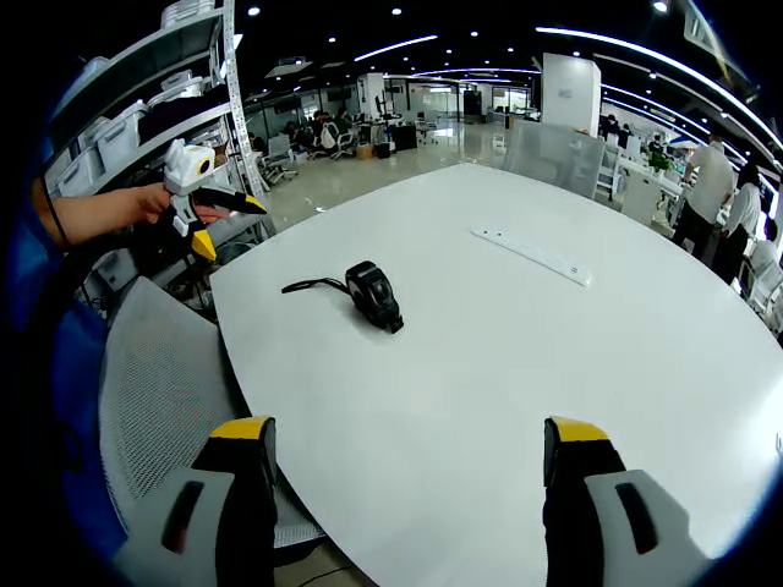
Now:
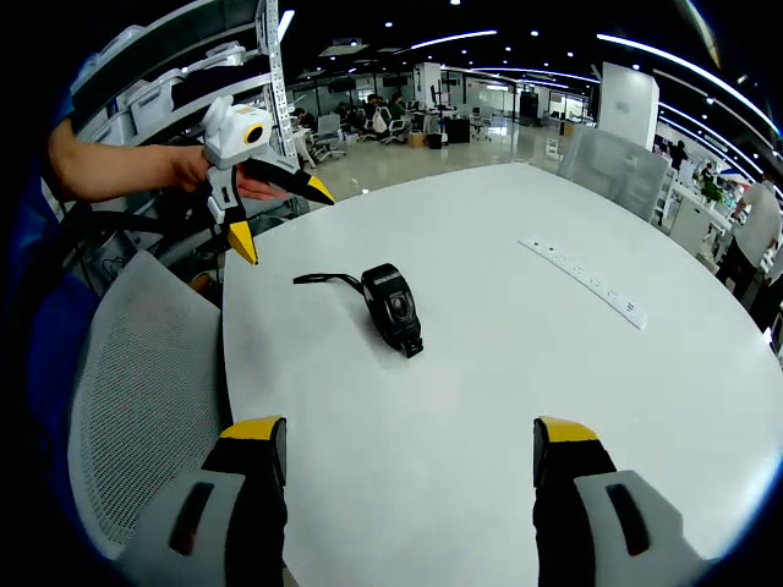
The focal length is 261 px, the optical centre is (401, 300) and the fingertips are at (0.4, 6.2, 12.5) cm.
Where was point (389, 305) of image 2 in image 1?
[373, 290]
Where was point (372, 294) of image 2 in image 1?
[358, 285]
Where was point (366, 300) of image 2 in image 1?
[351, 293]
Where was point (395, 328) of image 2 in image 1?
[379, 309]
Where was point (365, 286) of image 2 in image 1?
[350, 281]
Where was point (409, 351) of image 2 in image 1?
[392, 327]
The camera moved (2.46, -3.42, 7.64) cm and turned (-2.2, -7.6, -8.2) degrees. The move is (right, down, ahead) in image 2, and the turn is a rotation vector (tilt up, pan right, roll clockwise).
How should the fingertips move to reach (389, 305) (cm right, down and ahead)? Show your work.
Same point in image 1: (373, 290)
Lens distortion: small
Corrected for the turn = (373, 290) rotated by (2.2, 7.6, 8.2) degrees = (410, 279)
Parallax in y = 279 - 305 = -26 px
Pixels from centre = 279 - 300 = -21 px
Depth = (focal length × move down - pixels from centre × move ahead) / parallax = (261 × (-3.42) - (-21) × 7.64) / (-26) = (-892.62 - (-160.44)) / (-26) = -732.18 / (-26) = 28.2 cm
Right of the camera = (x - centre x) × depth / focal length = (389 - 401) × 28.2 / 261 = -1.3 cm
Down from the camera = (y - centre y) × depth / focal length = (305 - 300) × 28.2 / 261 = 0.5 cm
From the fingertips = (right, down, depth) - fingertips = (-1.3, 0.5, 28.2) - (0.4, 6.2, 12.5) = (-1.7, -5.7, 15.7) cm
Between the fingers? no
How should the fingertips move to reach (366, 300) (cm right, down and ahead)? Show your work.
Same point in image 1: (351, 293)
Lens distortion: small
Corrected for the turn = (351, 293) rotated by (2.2, 7.6, 8.2) degrees = (388, 279)
Parallax in x = 388 - 366 = 22 px
Pixels from centre = 388 - 401 = -13 px
Depth = (focal length × move right - pixels from centre × move ahead) / parallax = (261 × 2.46 - (-13) × 7.64) / 22 = (642.06 - (-99.32)) / 22 = 741.38 / 22 = 33.7 cm
Right of the camera = (x - centre x) × depth / focal length = (366 - 401) × 33.7 / 261 = -4.5 cm
Down from the camera = (y - centre y) × depth / focal length = (300 - 300) × 33.7 / 261 = 0.0 cm
From the fingertips = (right, down, depth) - fingertips = (-4.5, 0.0, 33.7) - (0.4, 6.2, 12.5) = (-4.9, -6.2, 21.2) cm
Between the fingers? no
